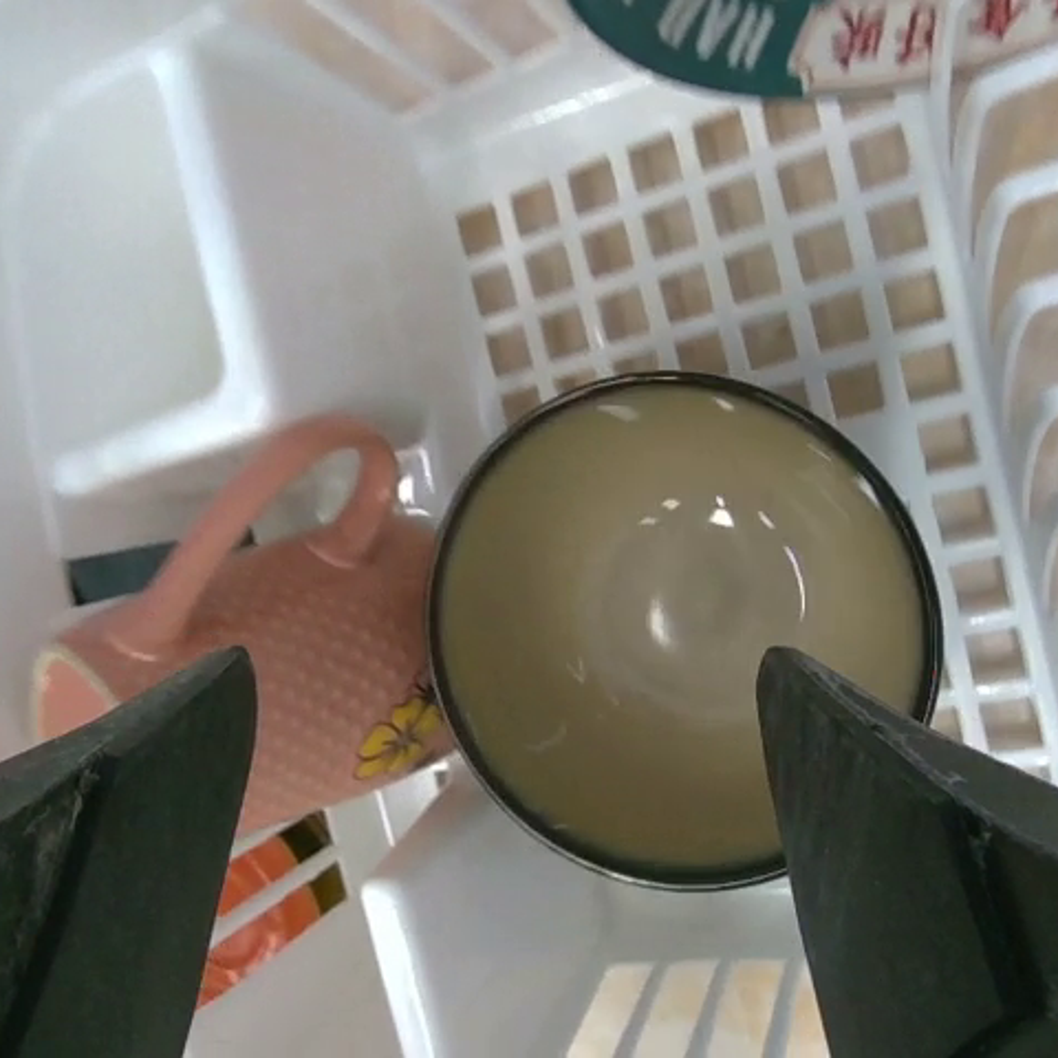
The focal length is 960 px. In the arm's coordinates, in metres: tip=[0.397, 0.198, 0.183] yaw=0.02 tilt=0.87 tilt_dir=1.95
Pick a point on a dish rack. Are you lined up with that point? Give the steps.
Dish rack: pixel (203, 219)
Spot straight below the gripper: (663, 591)
Error right in the image ≈ -0.103 m
Error up in the image ≈ 0.090 m
Image right, in the arm's axes = (cos(yaw), sin(yaw)) = (cos(0.02), sin(0.02)) = (1.000, 0.020)
Image up, in the arm's axes = (-sin(yaw), cos(yaw)) = (-0.020, 1.000)
Move = error right × image right + error up × image up = -0.103 × (1.000, 0.020) + 0.090 × (-0.020, 1.000) = (-0.105, 0.088) m
New position = tip + move = (0.397, 0.198) + (-0.105, 0.088) = (0.292, 0.286) m
Distance to move = √((-0.105)² + 0.088²) = 0.137 m
Lined up (within 0.02 m)? 0.137 ≥ 0.02, so no
